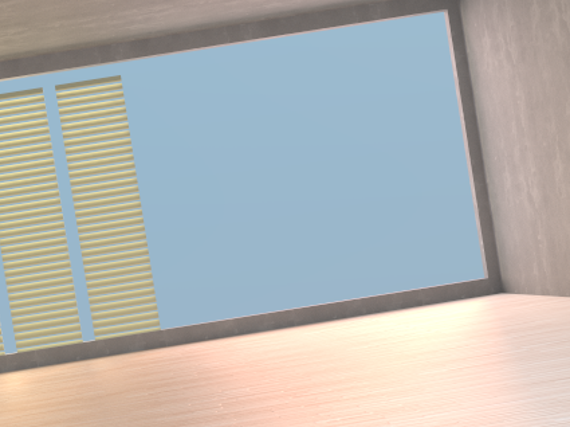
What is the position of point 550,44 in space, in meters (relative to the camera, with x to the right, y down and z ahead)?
(1.72, -1.10, 8.21)

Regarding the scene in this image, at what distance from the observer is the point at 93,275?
9495 mm

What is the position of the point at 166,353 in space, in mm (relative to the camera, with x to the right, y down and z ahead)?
(-871, 1038, 8755)

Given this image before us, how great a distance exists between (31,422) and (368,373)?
1.64 m

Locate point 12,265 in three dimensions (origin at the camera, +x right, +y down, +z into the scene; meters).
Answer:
(-2.19, 0.41, 9.40)

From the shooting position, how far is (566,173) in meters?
8.25

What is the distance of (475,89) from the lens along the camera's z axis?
32.3 ft

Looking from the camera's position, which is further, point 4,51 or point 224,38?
point 224,38

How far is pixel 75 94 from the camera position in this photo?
9.53 meters

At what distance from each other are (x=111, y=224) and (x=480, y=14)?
10.8ft

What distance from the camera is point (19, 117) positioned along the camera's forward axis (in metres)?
9.47

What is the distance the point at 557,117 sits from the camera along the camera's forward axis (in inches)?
326

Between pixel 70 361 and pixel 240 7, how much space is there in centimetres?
307

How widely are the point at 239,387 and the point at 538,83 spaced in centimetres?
369

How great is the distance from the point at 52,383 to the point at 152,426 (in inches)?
115

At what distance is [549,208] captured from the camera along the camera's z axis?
8645 mm

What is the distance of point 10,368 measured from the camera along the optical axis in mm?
9328

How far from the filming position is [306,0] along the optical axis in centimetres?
927

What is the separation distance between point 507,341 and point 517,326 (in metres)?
0.72
